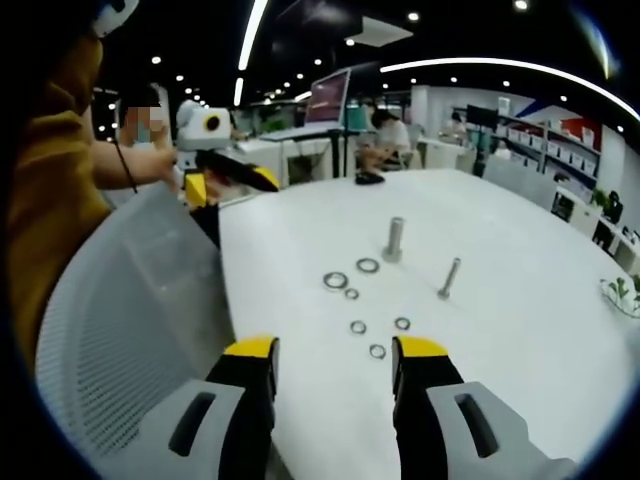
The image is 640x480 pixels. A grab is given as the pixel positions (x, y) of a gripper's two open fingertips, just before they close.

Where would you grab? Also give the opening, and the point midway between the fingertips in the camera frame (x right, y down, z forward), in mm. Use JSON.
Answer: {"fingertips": [[381, 236], [407, 241]], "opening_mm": 39, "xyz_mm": [100, -8, 300]}

